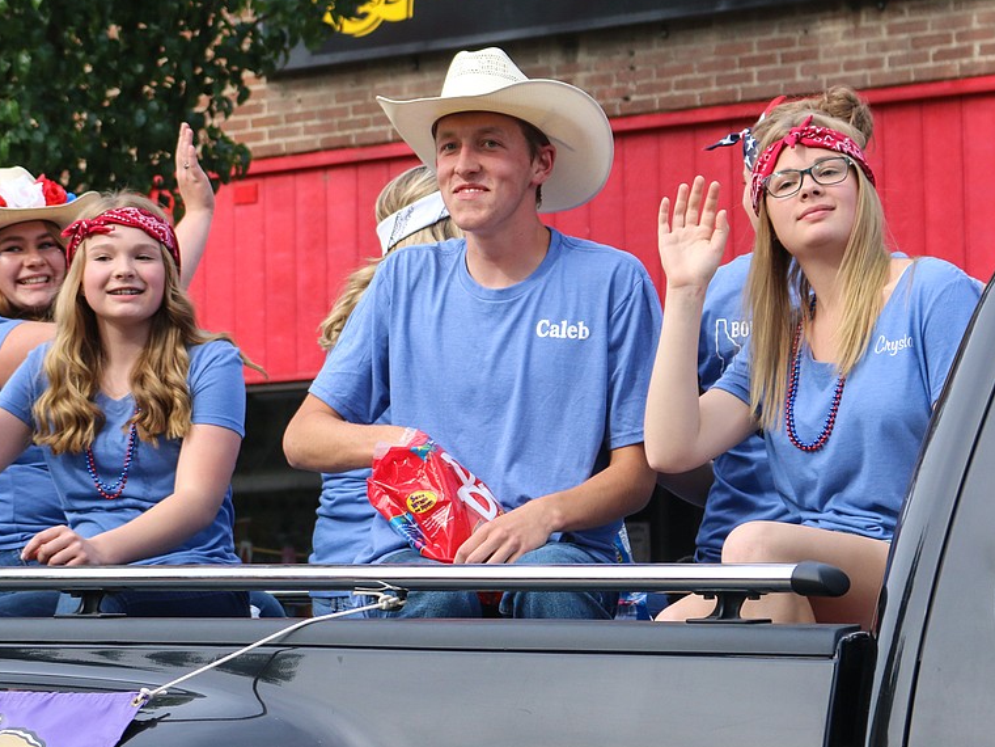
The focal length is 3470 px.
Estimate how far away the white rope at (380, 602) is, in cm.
467.2
